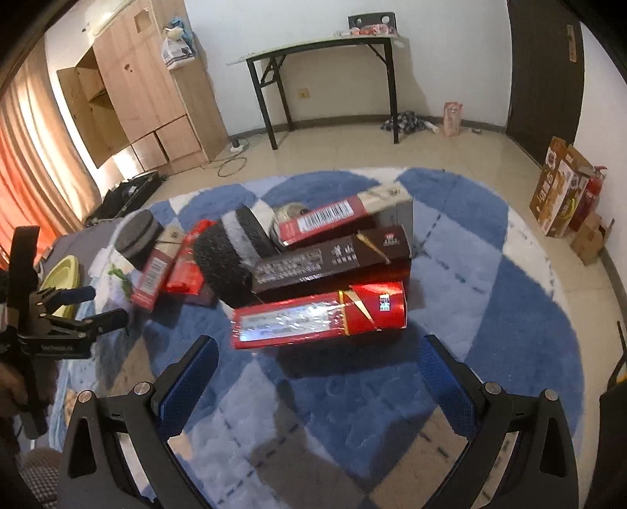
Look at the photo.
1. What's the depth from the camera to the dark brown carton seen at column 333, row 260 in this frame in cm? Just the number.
12.6
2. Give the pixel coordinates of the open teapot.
not in view
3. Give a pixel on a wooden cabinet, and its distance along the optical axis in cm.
column 145, row 90, 115.3 cm
